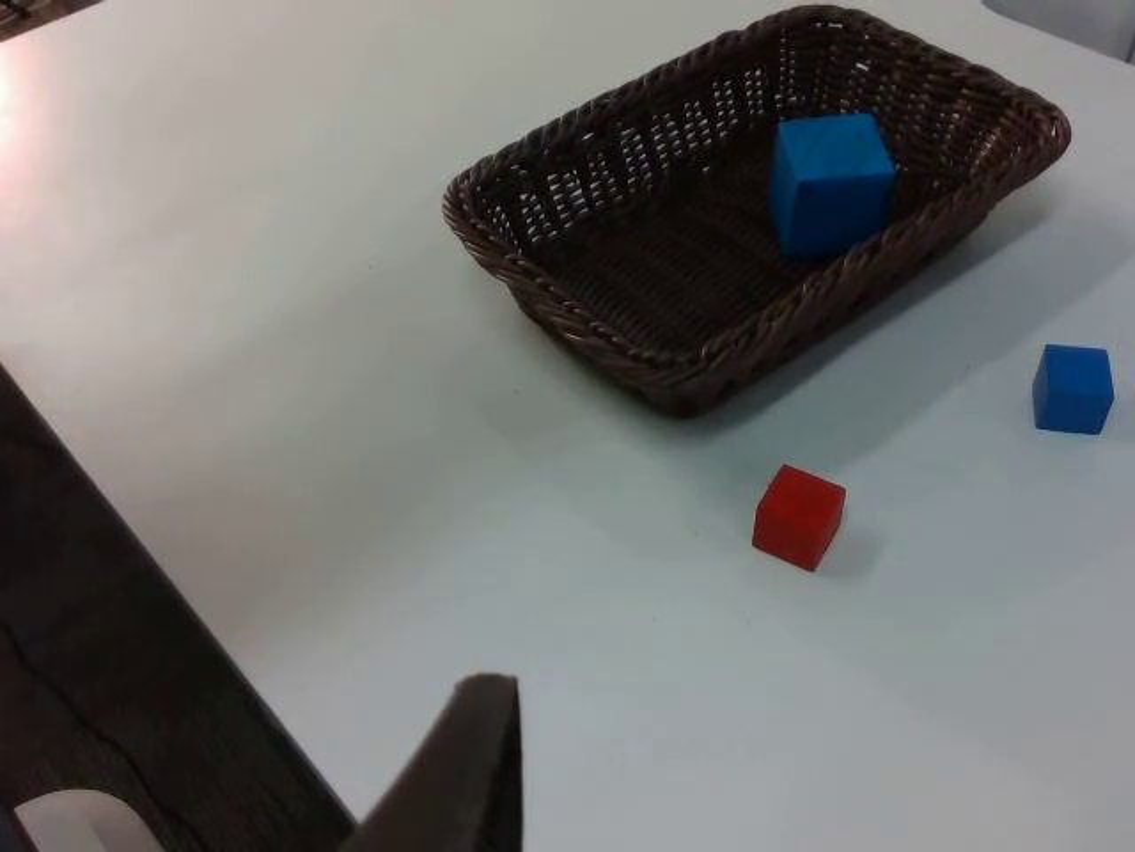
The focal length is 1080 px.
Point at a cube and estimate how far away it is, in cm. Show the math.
Location: (830, 180)
Edge pixels: (768, 187), (894, 187)
Span in the image = 894 - 768 = 126 px
Physical span ~ 6.8 cm
Depth = focal length * physical span / span in the image = 1080 * 6.8 / 126 = 58.3 cm
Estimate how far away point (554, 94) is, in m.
0.74
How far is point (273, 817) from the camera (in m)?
1.21
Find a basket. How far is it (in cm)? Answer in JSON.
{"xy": [586, 265], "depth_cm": 59.9}
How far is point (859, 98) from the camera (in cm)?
65.1
